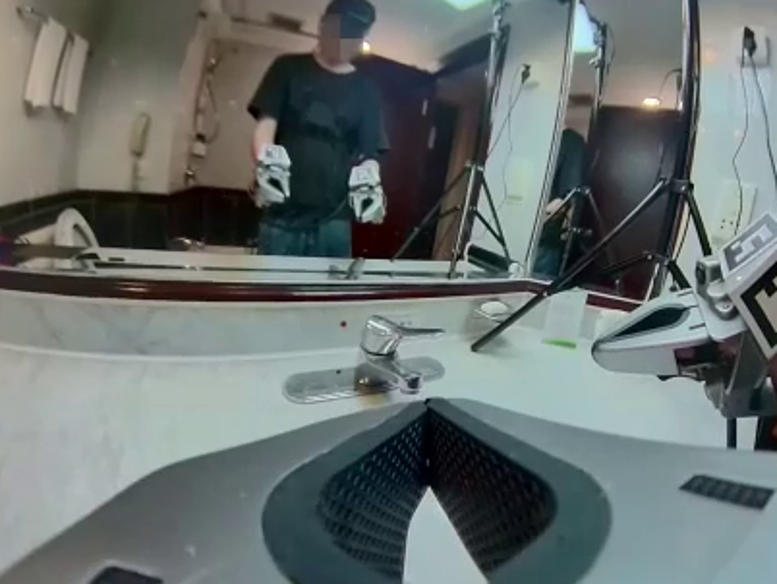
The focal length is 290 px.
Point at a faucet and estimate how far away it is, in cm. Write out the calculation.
Location: (379, 341)
Opposite edges: (383, 382), (403, 327)
Apparent size = sqrt((403 - 383)^2 + (382 - 327)^2) = 59 px
Actual size ≈ 8.1 cm
Depth = focal length * actual size / apparent size = 290 * 8.1 / 59 = 39.8 cm
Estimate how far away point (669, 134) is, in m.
0.720
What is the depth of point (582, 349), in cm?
67.3
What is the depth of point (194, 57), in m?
1.200
